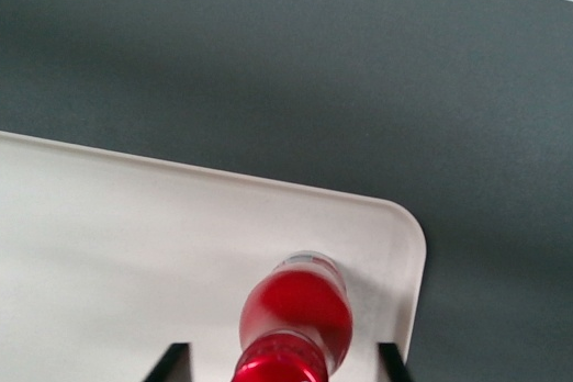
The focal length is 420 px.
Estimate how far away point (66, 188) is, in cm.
30.1
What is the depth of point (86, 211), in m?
0.301
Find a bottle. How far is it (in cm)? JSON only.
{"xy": [291, 372], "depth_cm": 12.6}
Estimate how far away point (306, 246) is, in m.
0.298
